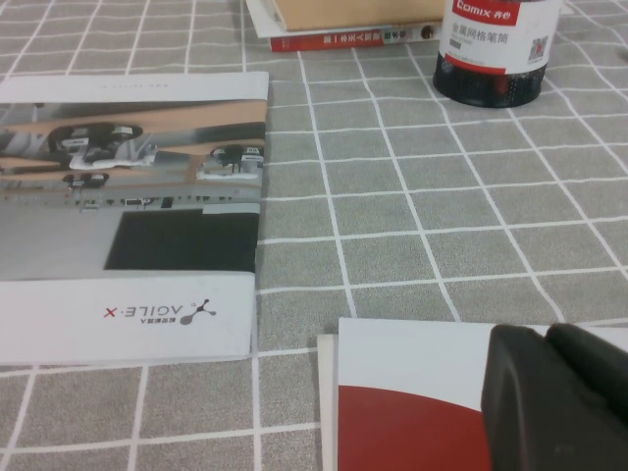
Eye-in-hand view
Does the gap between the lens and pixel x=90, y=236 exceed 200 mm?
Yes.
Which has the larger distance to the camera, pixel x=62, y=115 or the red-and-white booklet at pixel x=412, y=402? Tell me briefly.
Pixel x=62, y=115, by depth.
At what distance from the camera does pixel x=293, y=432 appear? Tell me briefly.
Pixel x=293, y=432 sits about 242 mm away.
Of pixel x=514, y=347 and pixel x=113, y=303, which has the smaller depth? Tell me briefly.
Pixel x=514, y=347 is in front.
